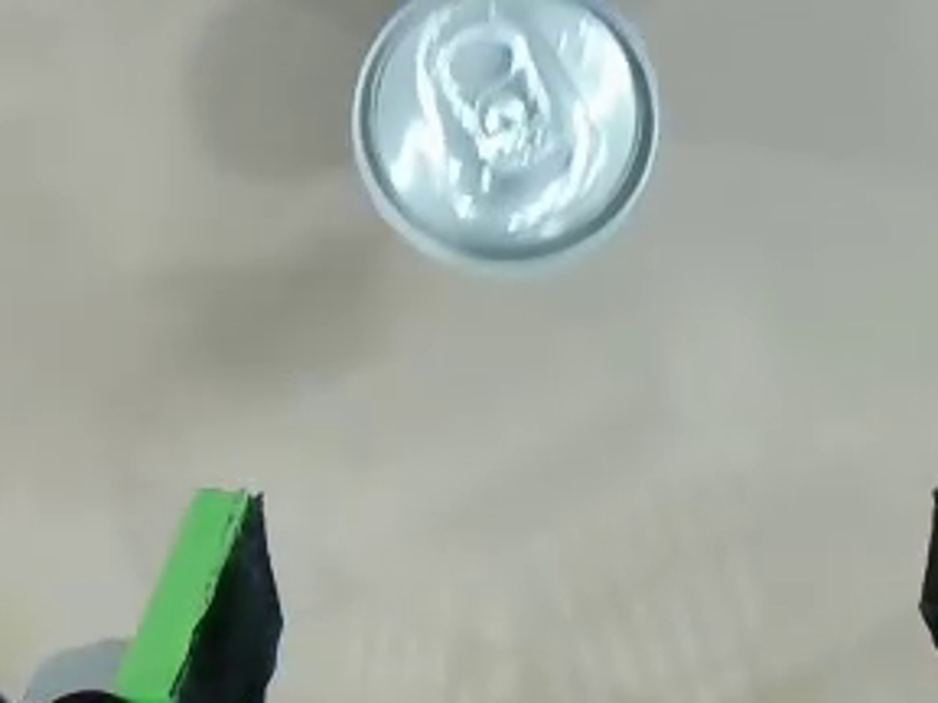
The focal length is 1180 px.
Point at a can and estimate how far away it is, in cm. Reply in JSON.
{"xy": [509, 82], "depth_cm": 19.8}
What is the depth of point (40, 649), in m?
0.37
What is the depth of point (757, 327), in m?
0.35
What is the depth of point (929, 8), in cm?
32.8
